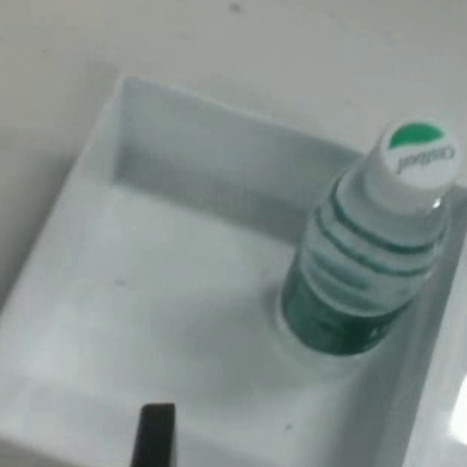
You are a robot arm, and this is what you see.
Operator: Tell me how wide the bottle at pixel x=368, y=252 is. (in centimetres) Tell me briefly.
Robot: Approximately 5.7 cm.
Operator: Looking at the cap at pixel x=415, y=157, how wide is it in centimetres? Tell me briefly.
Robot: roughly 3.3 cm
